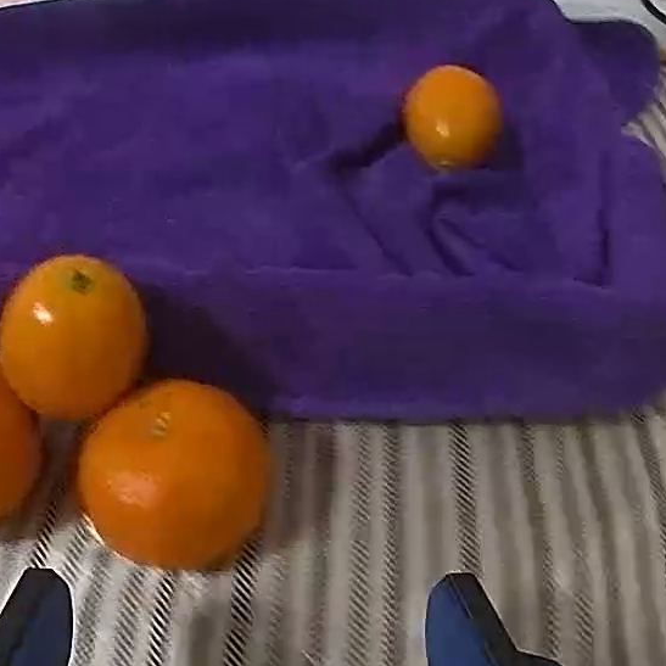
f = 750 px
Is the oval orange fruit at pixel x=72, y=339 wider than a width of 5 centimeters?
no

Across the image, toward the purple towel at pixel x=214, y=140, which way does the oval orange fruit at pixel x=72, y=339 need to go? Left or right?
right

When the oval orange fruit at pixel x=72, y=339 is moved to the purple towel at pixel x=214, y=140, is the motion up or down in the image?
up

Using the purple towel at pixel x=214, y=140 as the baseline, is the oval orange fruit at pixel x=72, y=339 farther from the camera or closer to it?
closer

